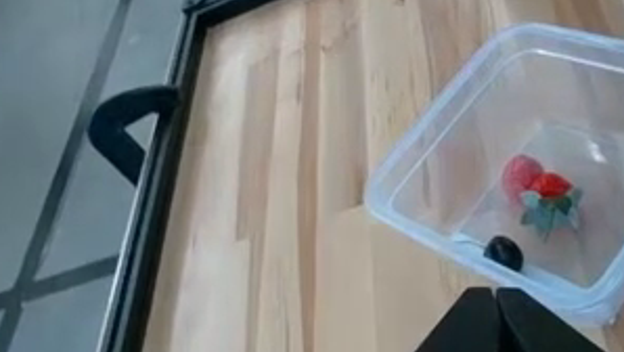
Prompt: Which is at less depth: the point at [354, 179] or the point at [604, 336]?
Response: the point at [604, 336]

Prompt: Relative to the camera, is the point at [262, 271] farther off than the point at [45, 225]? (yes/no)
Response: no

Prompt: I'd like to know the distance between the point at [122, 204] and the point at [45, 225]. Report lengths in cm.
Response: 31.5 centimeters

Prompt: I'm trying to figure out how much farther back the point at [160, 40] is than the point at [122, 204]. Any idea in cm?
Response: 61.0 centimeters

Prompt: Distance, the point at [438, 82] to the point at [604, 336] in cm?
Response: 26.2 centimeters

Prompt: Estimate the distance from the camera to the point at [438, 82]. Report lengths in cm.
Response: 53.9 centimeters

